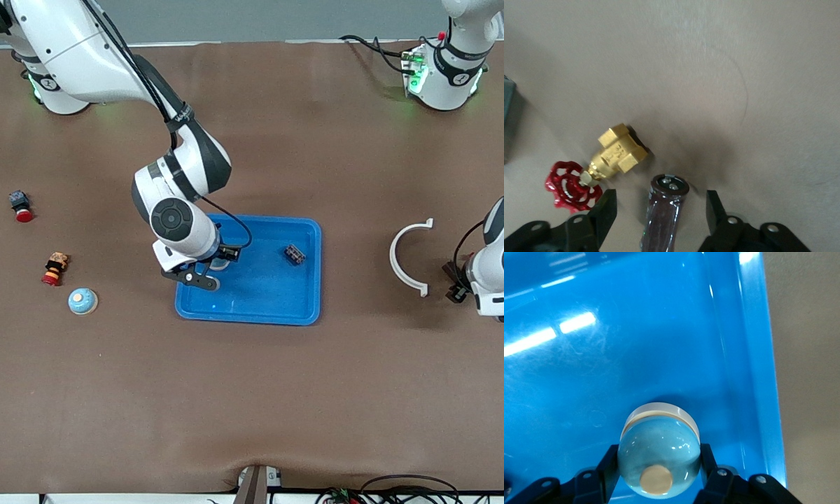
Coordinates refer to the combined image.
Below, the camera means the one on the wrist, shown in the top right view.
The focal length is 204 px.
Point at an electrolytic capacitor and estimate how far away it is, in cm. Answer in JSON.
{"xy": [664, 207], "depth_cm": 14.3}
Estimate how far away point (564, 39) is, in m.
0.175
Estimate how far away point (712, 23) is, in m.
0.140
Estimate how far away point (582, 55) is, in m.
0.173
